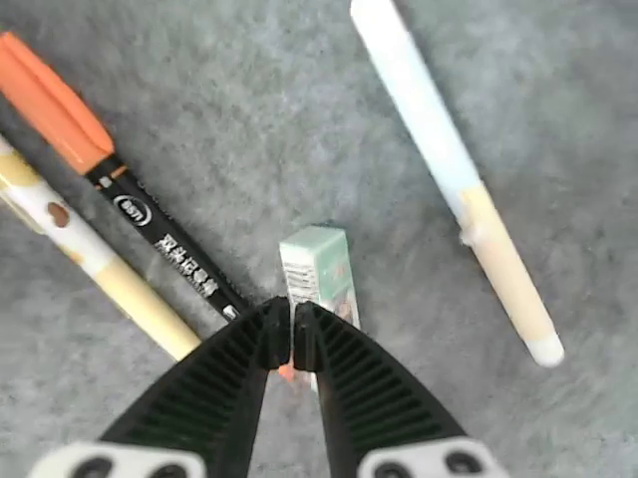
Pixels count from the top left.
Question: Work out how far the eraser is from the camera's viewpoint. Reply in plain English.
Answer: Its depth is about 13.6 centimeters.

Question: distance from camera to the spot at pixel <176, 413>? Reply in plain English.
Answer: Somewhere near 8.3 centimeters.

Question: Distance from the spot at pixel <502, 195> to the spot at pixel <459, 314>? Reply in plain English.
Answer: Around 4.6 centimeters, point to point.

